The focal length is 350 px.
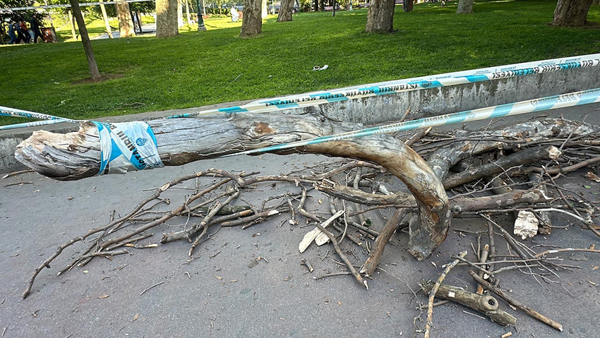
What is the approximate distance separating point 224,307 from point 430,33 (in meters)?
11.5

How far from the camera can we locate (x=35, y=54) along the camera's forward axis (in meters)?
12.7

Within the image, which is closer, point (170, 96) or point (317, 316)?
point (317, 316)

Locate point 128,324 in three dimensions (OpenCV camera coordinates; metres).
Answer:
(-1.25, 1.14, 2.60)

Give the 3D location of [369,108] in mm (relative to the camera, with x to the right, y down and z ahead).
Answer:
(1287, -1123, 6566)

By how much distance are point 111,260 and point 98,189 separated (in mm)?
1785

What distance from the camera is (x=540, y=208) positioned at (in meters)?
3.06

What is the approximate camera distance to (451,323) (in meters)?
2.43

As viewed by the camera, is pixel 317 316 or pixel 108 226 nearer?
pixel 317 316

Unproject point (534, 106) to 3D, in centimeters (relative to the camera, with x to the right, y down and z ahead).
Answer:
(179, -47, 270)

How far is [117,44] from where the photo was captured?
14180 mm

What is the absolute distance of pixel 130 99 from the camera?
303 inches

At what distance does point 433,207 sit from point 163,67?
948 cm

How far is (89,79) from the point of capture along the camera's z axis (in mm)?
9344

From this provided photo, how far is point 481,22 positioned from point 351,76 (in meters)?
7.89

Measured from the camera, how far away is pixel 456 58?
898 centimetres

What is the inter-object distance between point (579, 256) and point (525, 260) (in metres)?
0.63

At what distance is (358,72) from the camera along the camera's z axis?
28.3 feet

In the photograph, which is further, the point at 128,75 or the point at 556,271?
the point at 128,75

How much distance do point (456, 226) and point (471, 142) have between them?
1.04 m

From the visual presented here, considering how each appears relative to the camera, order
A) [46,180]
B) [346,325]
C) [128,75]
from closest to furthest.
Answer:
[346,325], [46,180], [128,75]

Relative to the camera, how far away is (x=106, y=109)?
23.5ft

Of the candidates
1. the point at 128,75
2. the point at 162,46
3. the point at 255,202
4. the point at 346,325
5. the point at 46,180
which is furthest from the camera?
the point at 162,46
